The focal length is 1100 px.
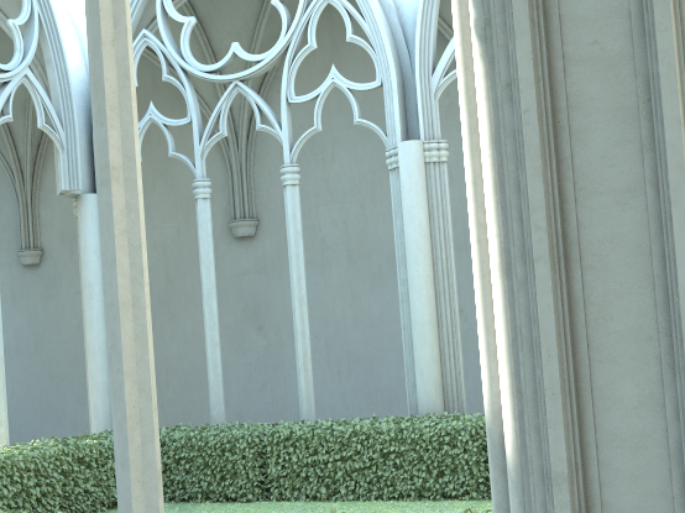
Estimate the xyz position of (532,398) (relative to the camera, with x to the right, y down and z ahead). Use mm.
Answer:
(593, 446, 3454)

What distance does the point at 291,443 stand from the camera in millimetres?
12222

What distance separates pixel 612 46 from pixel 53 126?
37.8 feet

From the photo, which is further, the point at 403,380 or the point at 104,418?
the point at 403,380

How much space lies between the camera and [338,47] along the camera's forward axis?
59.2 ft

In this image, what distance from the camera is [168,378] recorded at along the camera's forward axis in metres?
19.1

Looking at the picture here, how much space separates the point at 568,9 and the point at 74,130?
11.5m

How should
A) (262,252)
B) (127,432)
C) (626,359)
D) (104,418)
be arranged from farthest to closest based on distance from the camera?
(262,252) → (104,418) → (127,432) → (626,359)

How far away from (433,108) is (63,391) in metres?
10.3

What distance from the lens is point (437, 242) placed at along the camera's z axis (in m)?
12.7

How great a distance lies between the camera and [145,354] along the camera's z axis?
435 centimetres

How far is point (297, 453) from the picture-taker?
12206 mm

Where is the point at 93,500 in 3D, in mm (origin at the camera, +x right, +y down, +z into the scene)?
(-2887, 2823, 12464)

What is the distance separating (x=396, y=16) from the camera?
1328 centimetres

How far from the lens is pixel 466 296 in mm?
16961

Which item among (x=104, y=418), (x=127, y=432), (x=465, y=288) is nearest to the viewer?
(x=127, y=432)

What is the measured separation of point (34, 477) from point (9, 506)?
1.27 feet

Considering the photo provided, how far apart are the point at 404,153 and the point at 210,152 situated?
6.98 m

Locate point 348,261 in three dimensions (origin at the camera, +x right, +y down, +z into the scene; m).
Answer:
(0.09, 0.08, 17.80)

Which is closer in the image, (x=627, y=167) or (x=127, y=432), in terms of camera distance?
(x=627, y=167)

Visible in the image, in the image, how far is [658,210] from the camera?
3.33 meters

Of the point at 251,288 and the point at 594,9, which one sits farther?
the point at 251,288

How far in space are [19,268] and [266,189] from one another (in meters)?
5.45
